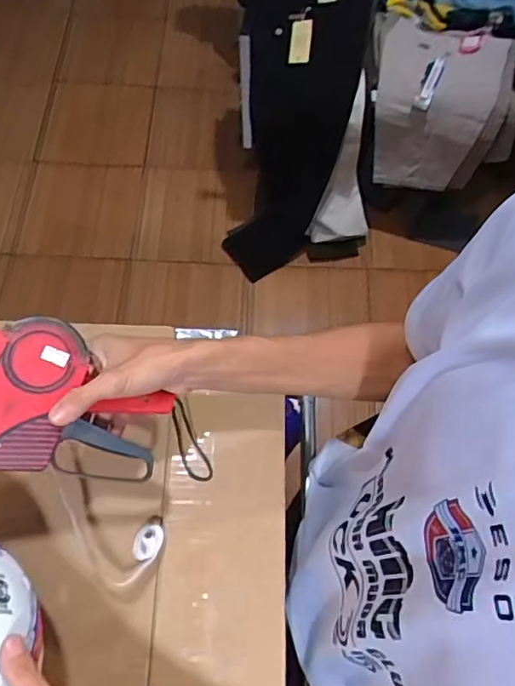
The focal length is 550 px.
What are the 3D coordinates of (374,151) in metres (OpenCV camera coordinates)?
(0.349, -0.568, 1.616)

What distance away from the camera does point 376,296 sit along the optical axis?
6.300 ft

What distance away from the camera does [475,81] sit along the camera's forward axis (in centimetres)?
147.5

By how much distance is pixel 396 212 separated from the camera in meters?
1.785

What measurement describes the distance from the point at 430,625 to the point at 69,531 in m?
0.381

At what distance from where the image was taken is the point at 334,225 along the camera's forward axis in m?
1.808

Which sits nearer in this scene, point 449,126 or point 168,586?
point 168,586

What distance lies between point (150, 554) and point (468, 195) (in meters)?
1.536

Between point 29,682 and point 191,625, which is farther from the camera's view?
point 191,625

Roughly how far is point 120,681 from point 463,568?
0.370 meters

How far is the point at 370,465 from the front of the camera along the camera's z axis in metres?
0.514

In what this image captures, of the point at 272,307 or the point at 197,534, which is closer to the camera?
the point at 197,534

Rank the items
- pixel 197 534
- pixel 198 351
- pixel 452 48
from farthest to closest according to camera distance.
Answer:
pixel 452 48 → pixel 197 534 → pixel 198 351

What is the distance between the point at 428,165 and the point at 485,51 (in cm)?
32.6

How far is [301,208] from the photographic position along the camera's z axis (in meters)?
1.789

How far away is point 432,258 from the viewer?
1861 millimetres

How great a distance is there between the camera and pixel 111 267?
1837 mm

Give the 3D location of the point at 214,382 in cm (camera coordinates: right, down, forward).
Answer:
(-4.2, 3.8, 53.3)

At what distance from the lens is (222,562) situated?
0.568 meters

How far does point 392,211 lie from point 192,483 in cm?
142.2

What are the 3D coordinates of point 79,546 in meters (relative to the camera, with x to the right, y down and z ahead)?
(-0.178, 0.204, 0.553)

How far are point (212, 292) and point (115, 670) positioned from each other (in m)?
1.534

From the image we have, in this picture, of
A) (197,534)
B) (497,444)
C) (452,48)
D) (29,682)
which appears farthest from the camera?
(452,48)
